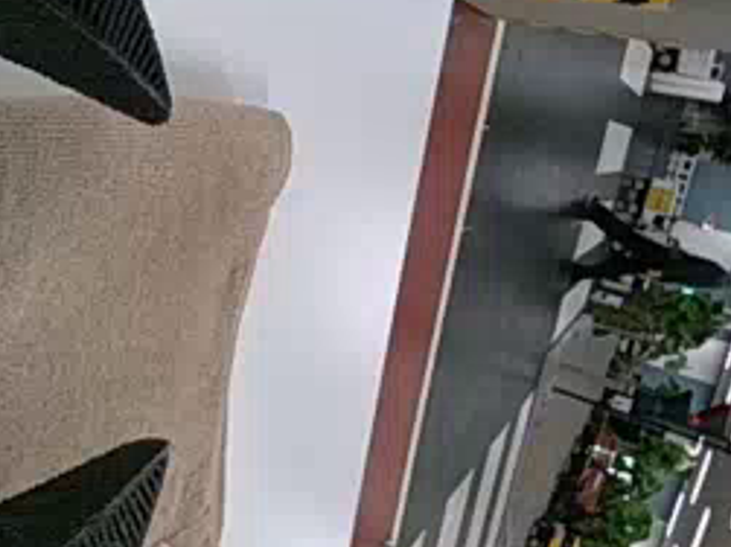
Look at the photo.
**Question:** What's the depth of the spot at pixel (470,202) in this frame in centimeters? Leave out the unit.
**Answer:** 329

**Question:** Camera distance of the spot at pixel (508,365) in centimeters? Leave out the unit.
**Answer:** 508

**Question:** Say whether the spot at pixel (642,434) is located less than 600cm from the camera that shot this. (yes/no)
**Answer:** no

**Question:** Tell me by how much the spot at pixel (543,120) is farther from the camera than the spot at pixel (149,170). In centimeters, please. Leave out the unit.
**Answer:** 375

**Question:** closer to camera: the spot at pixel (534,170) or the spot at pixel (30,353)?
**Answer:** spot at pixel (30,353)

